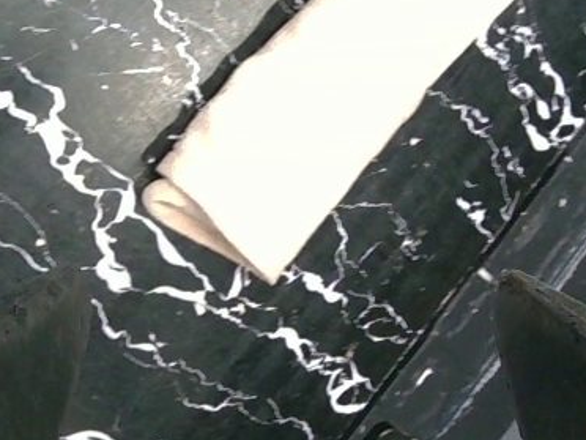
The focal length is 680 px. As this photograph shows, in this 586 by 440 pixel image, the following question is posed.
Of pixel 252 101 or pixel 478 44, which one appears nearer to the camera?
pixel 252 101

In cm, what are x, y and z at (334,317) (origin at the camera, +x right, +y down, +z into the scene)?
(2.4, 5.6, 39.4)

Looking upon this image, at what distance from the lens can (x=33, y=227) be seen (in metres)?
0.302

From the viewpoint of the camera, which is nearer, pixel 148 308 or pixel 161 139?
pixel 161 139

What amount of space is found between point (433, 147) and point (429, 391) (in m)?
0.166

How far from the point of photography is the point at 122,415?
0.349 m

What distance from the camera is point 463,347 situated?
45.4cm

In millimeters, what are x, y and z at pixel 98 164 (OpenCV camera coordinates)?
(-87, -25, 307)

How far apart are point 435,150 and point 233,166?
0.455 feet

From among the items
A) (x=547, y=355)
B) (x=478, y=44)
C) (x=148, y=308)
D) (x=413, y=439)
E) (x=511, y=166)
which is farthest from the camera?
(x=413, y=439)

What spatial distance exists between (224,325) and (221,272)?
0.031 meters

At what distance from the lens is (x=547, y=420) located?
119 mm

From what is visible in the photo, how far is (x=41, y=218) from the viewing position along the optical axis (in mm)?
302

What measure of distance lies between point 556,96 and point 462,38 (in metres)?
0.104

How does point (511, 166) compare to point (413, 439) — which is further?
point (413, 439)

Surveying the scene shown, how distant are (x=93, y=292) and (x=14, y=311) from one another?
217mm

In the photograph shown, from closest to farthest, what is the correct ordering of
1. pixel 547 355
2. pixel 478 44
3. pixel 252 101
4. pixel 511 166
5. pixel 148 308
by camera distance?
1. pixel 547 355
2. pixel 252 101
3. pixel 148 308
4. pixel 478 44
5. pixel 511 166

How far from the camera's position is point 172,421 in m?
0.365

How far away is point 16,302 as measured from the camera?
118 mm

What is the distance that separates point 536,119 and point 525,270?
0.343ft

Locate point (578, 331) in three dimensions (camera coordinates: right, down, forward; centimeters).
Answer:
(4.4, 1.7, 10.6)

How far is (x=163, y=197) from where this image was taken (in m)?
0.307

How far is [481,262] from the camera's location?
0.438 metres
